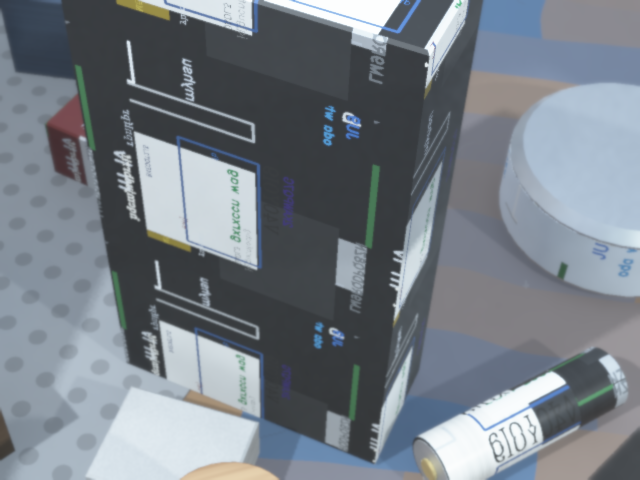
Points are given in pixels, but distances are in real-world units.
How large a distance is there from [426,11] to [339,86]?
0.025 metres

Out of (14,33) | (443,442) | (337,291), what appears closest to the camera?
(337,291)

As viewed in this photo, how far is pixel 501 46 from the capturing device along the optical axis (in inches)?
19.13

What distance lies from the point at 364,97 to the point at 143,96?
61 mm

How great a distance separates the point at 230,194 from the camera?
27.8 cm

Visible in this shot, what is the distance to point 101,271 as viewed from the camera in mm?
392

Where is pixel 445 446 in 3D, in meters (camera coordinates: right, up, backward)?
(0.038, -0.062, -0.325)

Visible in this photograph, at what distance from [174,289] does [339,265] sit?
0.064 metres

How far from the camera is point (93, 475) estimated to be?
1.037 feet

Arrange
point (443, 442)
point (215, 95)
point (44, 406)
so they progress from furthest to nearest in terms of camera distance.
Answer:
1. point (44, 406)
2. point (443, 442)
3. point (215, 95)

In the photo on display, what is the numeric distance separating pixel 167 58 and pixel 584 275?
19.2 centimetres

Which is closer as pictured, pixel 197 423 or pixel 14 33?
pixel 197 423

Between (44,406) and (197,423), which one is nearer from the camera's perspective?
(197,423)

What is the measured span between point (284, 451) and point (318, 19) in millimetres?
166

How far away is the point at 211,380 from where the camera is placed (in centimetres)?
34.9

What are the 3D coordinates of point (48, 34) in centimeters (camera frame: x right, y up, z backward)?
(-11.1, 8.4, -44.4)

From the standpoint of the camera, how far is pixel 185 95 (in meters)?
0.259

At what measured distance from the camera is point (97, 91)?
0.272m

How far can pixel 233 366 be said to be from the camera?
0.337 metres

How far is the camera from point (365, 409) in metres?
0.322

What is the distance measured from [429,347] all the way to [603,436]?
0.065 m

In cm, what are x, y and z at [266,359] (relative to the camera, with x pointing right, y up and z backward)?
(-1.6, -3.6, -32.6)

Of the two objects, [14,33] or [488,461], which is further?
[14,33]
